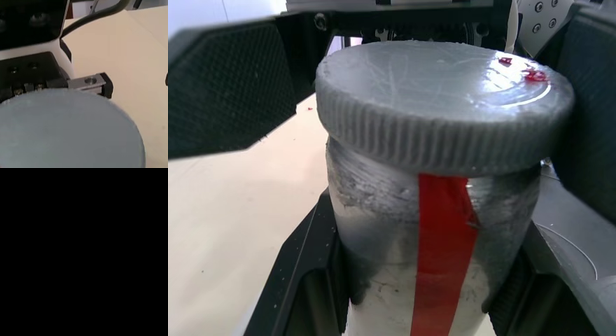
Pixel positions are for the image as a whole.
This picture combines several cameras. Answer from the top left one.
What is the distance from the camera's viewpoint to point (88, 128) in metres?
0.072

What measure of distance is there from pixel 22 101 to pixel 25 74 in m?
0.046

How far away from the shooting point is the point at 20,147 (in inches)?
2.65

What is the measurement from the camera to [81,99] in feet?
0.260

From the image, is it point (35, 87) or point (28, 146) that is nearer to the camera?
point (28, 146)

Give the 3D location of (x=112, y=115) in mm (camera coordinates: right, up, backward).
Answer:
(8, -9, -76)

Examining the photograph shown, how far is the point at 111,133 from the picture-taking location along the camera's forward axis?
0.235 feet

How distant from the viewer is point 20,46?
0.412ft

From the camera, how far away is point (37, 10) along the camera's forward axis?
104mm

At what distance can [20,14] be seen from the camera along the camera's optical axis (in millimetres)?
103

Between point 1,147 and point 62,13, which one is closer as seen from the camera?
point 1,147

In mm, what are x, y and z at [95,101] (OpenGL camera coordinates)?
(3, -5, -79)

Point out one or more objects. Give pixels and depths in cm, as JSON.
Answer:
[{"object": "lid", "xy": [50, 152], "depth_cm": 6.6}]

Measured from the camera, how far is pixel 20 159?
0.065 meters

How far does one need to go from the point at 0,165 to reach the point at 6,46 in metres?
0.071
